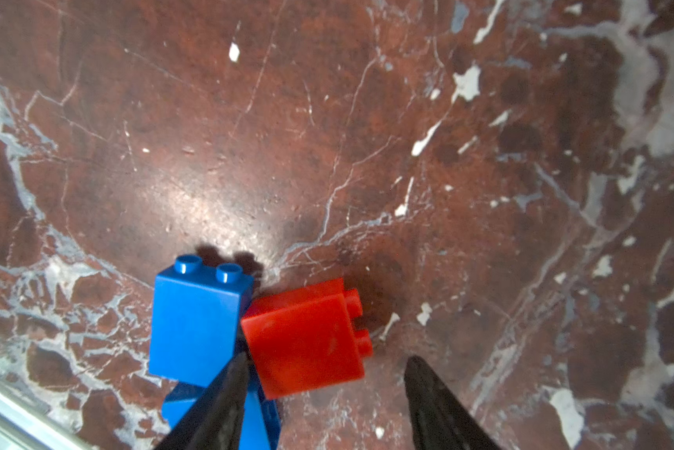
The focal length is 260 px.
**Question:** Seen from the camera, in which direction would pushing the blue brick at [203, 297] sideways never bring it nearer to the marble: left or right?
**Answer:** left

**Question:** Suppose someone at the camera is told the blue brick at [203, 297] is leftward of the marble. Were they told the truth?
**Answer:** yes

